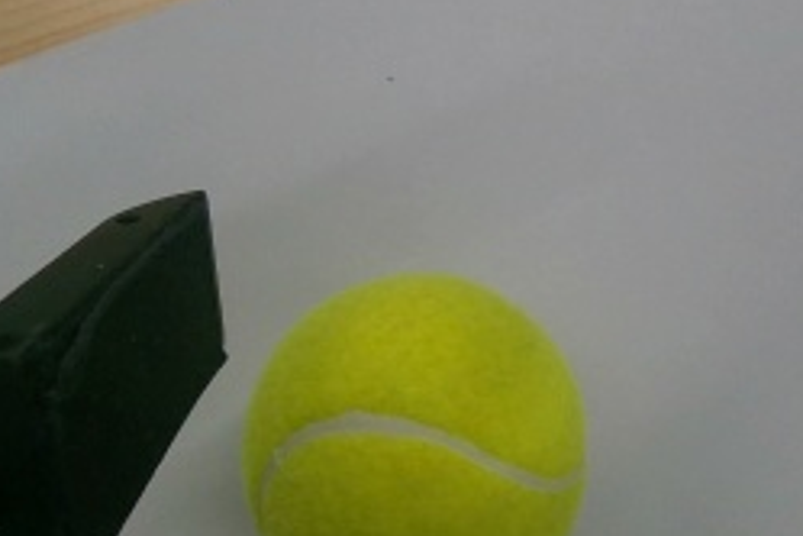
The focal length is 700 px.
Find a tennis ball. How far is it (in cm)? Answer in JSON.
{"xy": [417, 434], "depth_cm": 11.1}
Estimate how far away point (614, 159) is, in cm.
22.0
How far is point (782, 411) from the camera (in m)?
0.198
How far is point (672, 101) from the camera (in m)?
0.234
